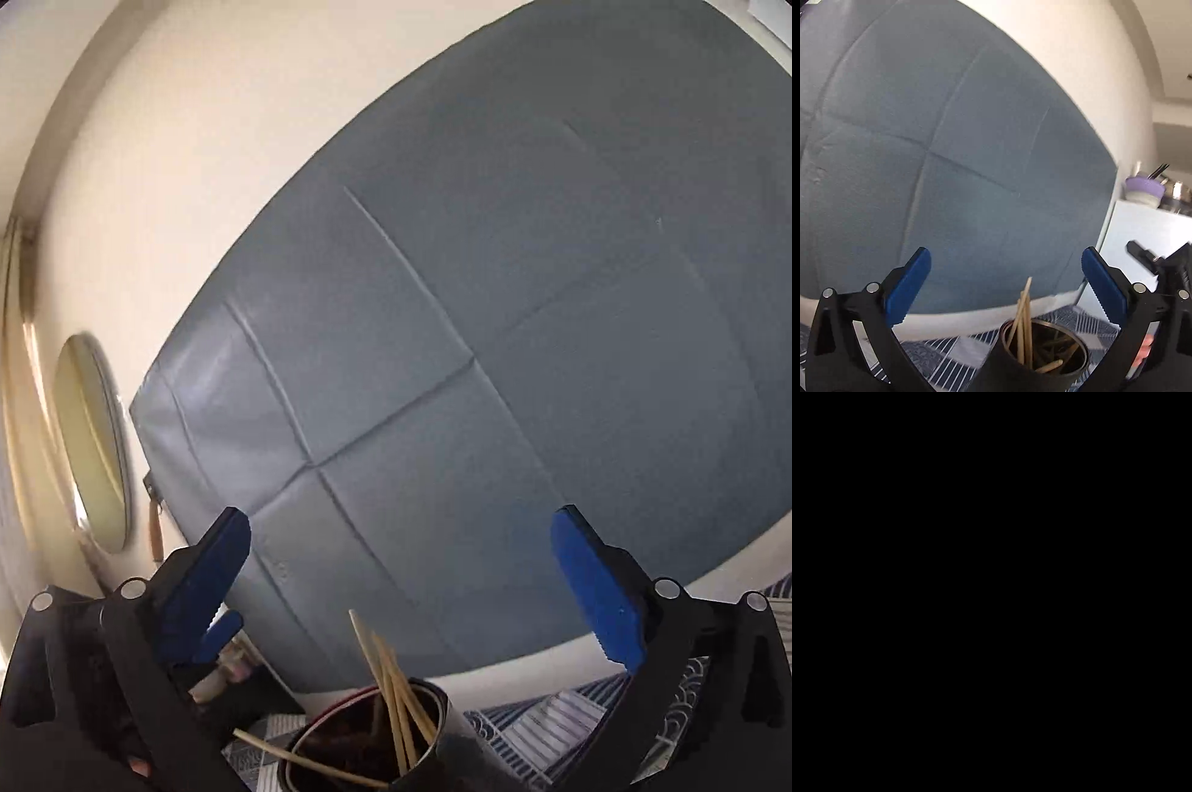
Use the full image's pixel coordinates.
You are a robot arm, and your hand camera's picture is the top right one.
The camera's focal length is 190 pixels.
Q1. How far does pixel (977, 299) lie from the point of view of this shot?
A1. Pixel (977, 299) sits about 38.0 cm away.

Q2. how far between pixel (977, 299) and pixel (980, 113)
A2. Roughly 38.8 cm.

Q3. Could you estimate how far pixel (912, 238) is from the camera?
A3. Approximately 27.1 cm.

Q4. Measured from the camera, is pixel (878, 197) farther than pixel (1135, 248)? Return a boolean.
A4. True

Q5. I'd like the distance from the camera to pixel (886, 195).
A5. The camera is 23.7 cm from pixel (886, 195).

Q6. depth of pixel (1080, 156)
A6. I'd say 51.6 cm.

